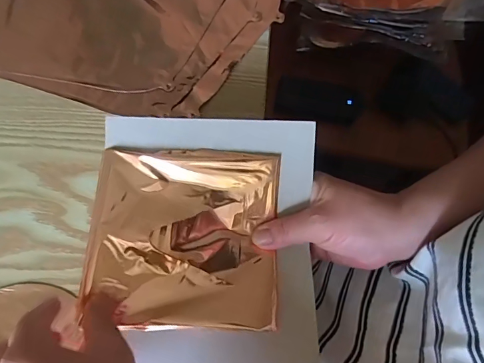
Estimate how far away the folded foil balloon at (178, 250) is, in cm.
29.0
